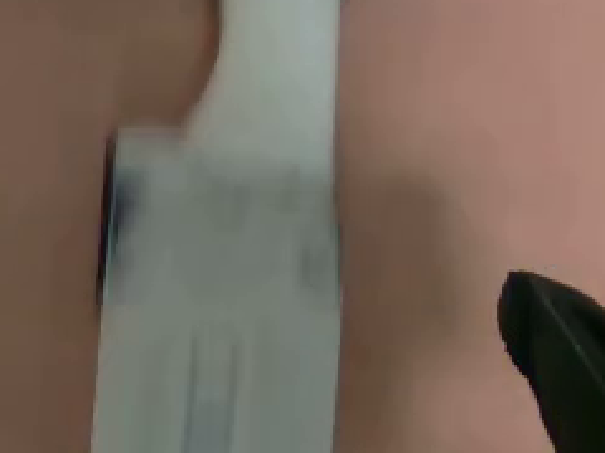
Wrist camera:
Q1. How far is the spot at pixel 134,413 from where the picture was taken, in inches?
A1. 5.5 inches

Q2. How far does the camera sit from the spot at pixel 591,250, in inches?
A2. 6.9 inches

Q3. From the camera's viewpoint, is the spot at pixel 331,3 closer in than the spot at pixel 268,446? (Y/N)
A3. N

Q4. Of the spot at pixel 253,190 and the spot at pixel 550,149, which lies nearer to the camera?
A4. The spot at pixel 253,190

